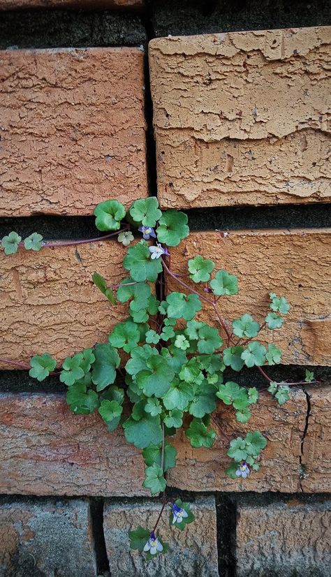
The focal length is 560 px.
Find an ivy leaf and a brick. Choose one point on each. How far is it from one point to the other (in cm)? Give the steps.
Ivy leaf: at (105, 365), depth ~ 36.9 cm
Brick: at (271, 457), depth ~ 40.3 cm
Offset across the image ~ 13.6 cm
Depth offset = 40.3 - 36.9 = 3.4 cm
Straight-line distance = sqrt(offset across the image**2 + depth offset**2) = sqrt(13.6**2 + 3.4**2) = 14.0 cm
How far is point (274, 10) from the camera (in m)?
0.339
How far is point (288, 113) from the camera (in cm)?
34.1
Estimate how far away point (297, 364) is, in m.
0.385
